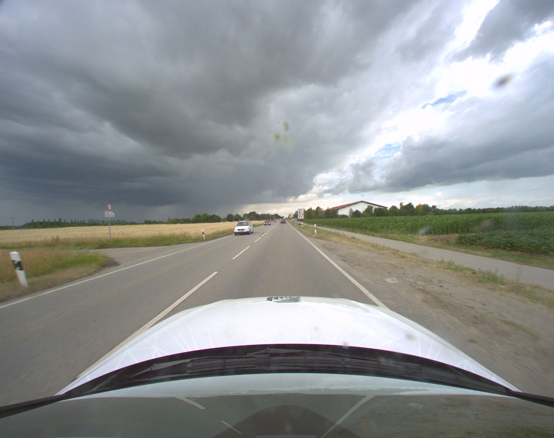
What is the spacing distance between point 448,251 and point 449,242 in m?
3.52

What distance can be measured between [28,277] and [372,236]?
19.5 metres

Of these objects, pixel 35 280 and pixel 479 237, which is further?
pixel 479 237

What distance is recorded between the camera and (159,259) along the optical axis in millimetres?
9064

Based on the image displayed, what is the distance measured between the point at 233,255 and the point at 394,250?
709 cm

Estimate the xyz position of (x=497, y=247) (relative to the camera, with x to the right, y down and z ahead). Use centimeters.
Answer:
(999, 133, 957)

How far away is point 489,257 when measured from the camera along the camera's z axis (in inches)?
319

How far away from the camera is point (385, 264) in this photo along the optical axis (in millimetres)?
6450

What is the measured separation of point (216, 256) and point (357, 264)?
5.59 metres

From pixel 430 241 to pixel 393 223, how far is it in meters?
10.9

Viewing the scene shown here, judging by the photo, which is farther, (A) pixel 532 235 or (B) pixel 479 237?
(B) pixel 479 237

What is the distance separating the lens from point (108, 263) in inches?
359

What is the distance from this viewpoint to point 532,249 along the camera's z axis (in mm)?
7984

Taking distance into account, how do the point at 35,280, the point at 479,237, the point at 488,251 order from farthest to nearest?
the point at 479,237, the point at 488,251, the point at 35,280

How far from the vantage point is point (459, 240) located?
11113 mm

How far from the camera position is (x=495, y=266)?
6.54m

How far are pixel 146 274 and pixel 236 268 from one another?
274 cm

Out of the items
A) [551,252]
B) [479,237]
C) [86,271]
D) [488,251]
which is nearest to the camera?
[86,271]

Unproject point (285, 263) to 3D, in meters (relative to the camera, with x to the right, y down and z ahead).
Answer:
(0.15, 1.53, 7.05)

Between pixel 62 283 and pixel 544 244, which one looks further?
pixel 544 244

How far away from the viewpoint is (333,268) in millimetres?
6203

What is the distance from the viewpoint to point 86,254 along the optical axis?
10059 mm

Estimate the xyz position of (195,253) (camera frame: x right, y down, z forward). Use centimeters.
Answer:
(-425, 174, 1027)
